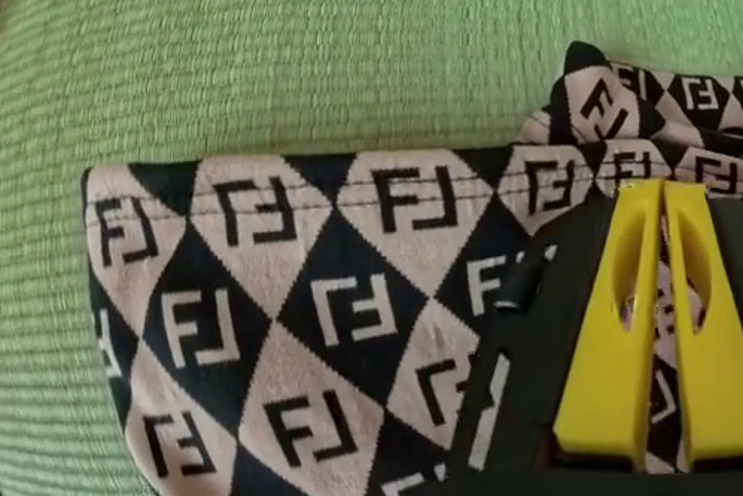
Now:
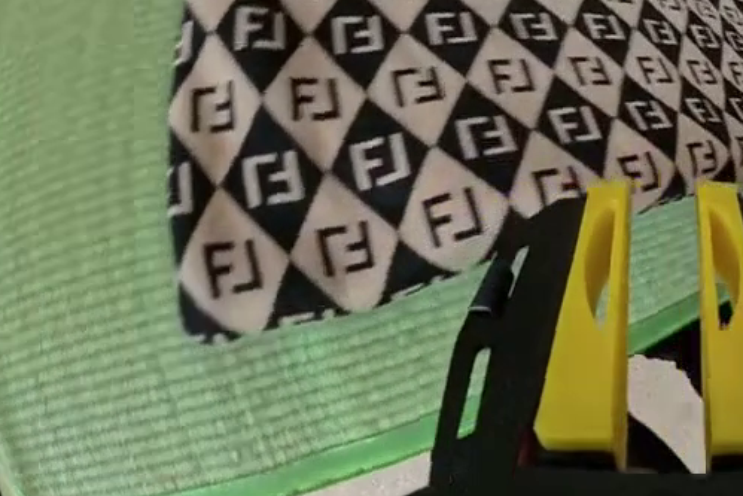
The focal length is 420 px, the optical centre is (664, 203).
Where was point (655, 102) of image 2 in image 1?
out of view
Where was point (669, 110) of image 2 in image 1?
out of view
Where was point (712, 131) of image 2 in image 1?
out of view
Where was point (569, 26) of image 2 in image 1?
out of view
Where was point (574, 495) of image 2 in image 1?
on the gripper
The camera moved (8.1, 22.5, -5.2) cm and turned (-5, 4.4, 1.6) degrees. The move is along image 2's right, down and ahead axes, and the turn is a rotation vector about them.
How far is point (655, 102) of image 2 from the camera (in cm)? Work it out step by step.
Same point in image 1: out of view, so can't triangulate
Depth by eye ≈ 24.4 cm
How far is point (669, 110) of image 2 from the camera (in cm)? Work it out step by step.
Same point in image 1: out of view, so can't triangulate
Depth by eye ≈ 24.6 cm
